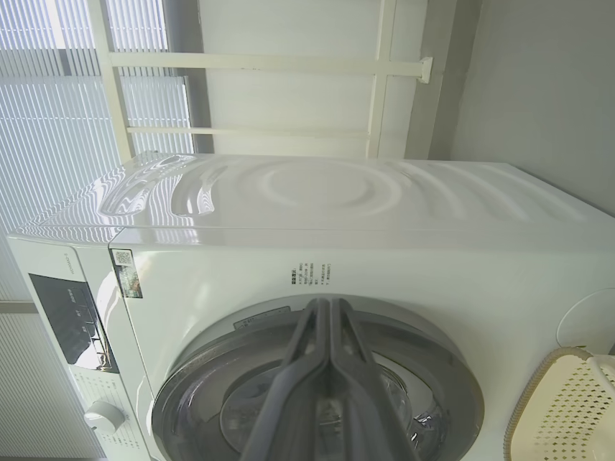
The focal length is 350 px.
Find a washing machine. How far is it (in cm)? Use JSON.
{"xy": [487, 273], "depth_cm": 42.2}
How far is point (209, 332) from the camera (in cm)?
44.0
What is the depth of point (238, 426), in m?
0.523
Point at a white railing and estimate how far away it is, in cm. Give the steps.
Location: (378, 67)
Opposite edges: (102, 77), (429, 77)
Apparent size = 429 - 102 = 327 px
Real size ≈ 100.4 cm
Distance = focal length × real size / apparent size = 350 × 100.4 / 327 = 107.5 cm
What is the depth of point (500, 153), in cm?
83.5
